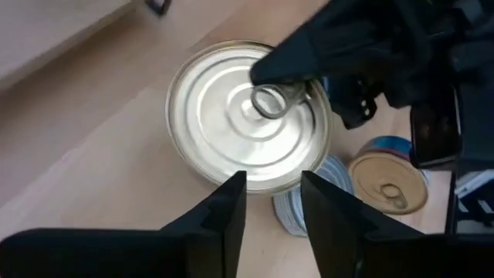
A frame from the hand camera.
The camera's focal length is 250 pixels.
Query: One person says the silver-lidded can at x=228, y=141 is left of the blue-and-red-labelled can at x=390, y=184 in the camera view; another says right. Which word did the correct person use: right or left? Answer in JSON.
Result: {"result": "left"}
Query: Which direction should the silver-lidded can at x=228, y=141 be pushed, toward the camera or away from the camera, so it ends up the same distance from the lens as the blue-and-red-labelled can at x=390, y=184? Answer in JSON.
Result: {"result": "away from the camera"}
Query: With only the camera's flash as light, would the blue-and-red-labelled can at x=390, y=184 receive more flash light than the silver-lidded can at x=228, y=141? Answer in JSON.
Result: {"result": "no"}
Query: A list of the two items meant to run from right to left was accidentally written left to right. Which item heads that mistaken list, the blue-and-red-labelled can at x=390, y=184 or the silver-lidded can at x=228, y=141? Answer in JSON.
Result: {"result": "the silver-lidded can"}
Query: If you cropped rows off the top of the photo one at a time, which of the silver-lidded can at x=228, y=141 or the blue-and-red-labelled can at x=390, y=184 would disappear first? Answer in JSON.
Result: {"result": "the silver-lidded can"}
